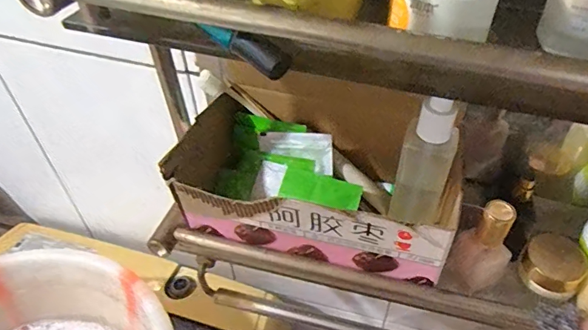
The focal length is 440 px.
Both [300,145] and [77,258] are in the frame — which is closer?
[300,145]

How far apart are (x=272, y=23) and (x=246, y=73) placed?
200 millimetres

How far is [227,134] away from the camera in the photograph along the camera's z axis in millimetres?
443

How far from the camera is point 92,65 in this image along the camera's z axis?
0.572 meters

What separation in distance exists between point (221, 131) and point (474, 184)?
249 millimetres

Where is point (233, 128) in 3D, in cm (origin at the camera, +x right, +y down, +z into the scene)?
(-5.6, -3.5, 44.4)

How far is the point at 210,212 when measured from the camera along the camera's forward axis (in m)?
0.389

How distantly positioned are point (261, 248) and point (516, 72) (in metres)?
0.263

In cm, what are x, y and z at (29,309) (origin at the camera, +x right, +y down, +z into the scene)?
(-31.9, 17.9, 58.7)

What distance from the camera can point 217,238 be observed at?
40.2 centimetres

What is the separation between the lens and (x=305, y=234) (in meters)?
0.364

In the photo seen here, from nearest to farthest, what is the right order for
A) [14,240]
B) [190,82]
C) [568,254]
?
[568,254], [190,82], [14,240]

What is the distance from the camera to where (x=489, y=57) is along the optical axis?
7.90 inches

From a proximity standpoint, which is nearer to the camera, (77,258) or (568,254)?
(568,254)

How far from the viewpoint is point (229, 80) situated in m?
0.440

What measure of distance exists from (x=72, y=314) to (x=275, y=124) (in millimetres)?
381

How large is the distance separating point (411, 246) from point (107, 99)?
49.3 centimetres

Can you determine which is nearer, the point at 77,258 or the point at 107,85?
the point at 77,258

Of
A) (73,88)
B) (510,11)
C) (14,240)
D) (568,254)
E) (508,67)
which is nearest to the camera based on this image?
(508,67)

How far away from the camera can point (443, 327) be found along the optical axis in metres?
0.600

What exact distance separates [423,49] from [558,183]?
332 millimetres

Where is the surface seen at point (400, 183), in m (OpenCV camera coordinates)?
(0.085, 0.014, 0.341)

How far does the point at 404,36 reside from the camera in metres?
0.206
